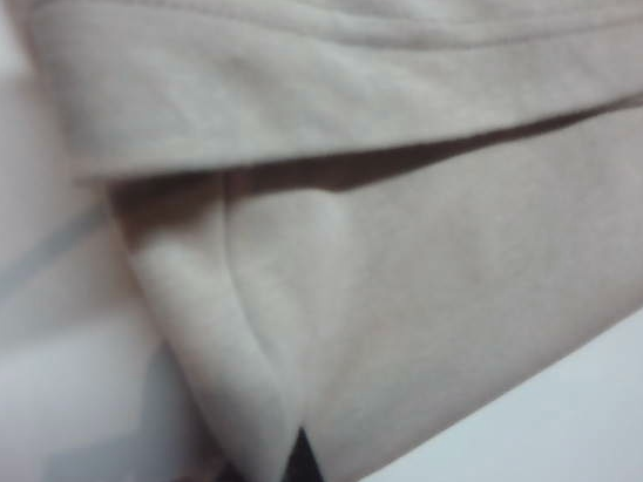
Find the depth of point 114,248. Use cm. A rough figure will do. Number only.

9

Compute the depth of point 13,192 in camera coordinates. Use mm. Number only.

88

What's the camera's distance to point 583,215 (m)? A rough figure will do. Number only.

0.15

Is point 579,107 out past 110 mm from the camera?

Yes.

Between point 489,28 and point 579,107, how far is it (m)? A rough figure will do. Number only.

0.04

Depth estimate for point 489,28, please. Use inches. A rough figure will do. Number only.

6

